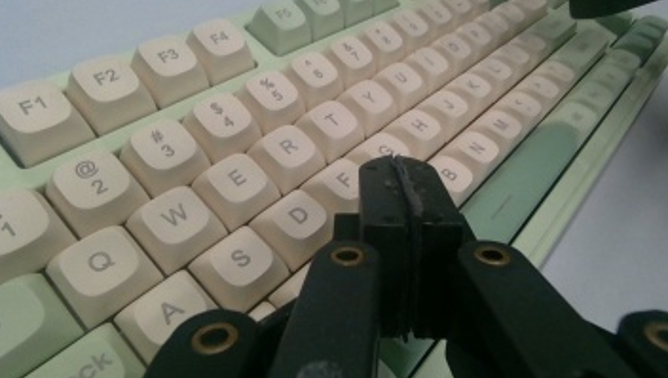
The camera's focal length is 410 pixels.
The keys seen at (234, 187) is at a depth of 11 centimetres.
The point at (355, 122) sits 13 centimetres from the camera.
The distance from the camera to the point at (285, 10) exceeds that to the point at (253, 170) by 4 centimetres.
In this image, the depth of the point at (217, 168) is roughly 11 centimetres.
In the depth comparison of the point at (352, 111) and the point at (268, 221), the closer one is the point at (268, 221).
